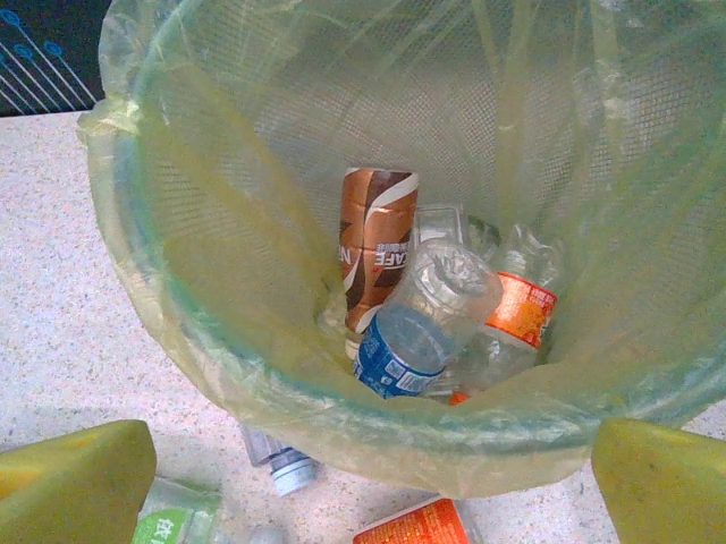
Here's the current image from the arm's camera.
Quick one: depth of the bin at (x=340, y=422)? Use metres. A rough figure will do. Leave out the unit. 0.11
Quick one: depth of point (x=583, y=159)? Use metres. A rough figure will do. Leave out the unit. 0.29
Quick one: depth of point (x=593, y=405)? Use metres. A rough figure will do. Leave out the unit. 0.11
